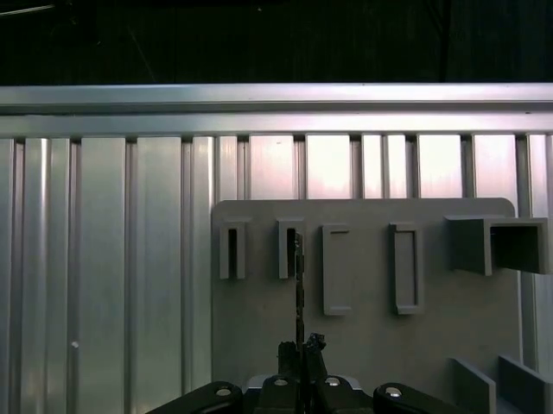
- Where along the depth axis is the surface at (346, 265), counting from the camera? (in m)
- Approx. 0.222 m
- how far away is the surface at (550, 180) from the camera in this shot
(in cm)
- Approx. 24.1 cm
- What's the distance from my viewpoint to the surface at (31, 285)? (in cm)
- Approx. 23.4 cm
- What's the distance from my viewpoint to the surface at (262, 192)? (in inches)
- Approx. 9.3 in
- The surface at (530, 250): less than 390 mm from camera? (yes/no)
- Yes
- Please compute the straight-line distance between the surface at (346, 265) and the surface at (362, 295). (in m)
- Approx. 0.026 m
